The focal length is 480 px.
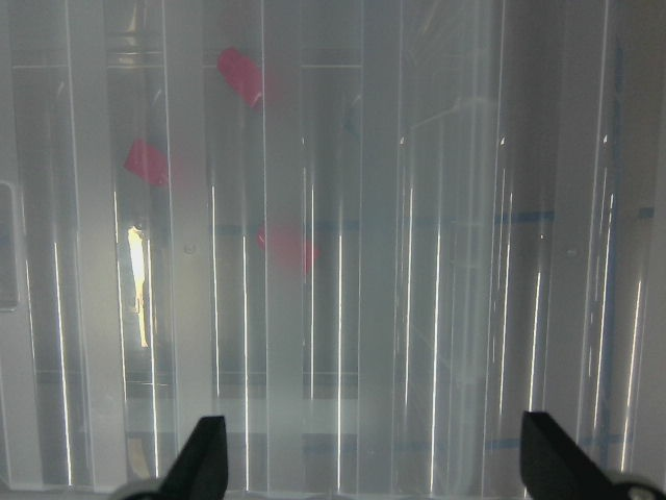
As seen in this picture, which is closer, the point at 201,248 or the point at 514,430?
the point at 201,248

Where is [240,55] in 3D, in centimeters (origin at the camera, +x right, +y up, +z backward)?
(-6.6, 12.8, -32.1)

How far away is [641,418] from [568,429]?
21.0 centimetres

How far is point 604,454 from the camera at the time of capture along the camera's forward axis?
0.51 metres

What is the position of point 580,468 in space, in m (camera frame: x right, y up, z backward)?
(0.057, -0.052, -0.113)

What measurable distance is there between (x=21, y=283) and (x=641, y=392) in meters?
0.58

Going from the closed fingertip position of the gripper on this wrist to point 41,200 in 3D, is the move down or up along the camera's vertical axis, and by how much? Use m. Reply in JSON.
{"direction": "up", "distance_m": 0.092}

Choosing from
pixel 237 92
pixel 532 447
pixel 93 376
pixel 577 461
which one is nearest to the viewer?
pixel 577 461

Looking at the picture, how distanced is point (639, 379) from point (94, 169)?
0.55 metres

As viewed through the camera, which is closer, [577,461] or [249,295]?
[577,461]

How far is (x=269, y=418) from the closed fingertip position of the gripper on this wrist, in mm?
215

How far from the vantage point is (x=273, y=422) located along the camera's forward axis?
355mm

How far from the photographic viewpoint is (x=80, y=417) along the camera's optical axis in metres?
0.35

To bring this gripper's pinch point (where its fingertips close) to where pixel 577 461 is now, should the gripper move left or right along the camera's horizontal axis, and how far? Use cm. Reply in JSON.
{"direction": "right", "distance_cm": 4.6}

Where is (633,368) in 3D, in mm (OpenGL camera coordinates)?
(307, -127, -501)

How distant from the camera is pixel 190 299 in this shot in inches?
13.47

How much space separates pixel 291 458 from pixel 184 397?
92 mm

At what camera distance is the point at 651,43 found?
46.3 cm

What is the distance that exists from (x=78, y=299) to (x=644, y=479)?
58.4 cm

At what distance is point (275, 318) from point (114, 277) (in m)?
0.12

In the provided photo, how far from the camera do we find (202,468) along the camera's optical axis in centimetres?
11.9

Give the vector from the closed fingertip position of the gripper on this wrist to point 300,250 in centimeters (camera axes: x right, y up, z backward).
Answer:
(-3.8, 5.7, -18.1)

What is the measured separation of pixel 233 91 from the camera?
12.79 inches

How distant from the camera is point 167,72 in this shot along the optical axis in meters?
0.32

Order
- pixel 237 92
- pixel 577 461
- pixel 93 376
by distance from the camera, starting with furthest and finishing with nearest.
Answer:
1. pixel 93 376
2. pixel 237 92
3. pixel 577 461

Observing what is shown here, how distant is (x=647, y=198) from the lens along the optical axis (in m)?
0.48

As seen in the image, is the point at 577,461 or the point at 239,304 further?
the point at 239,304
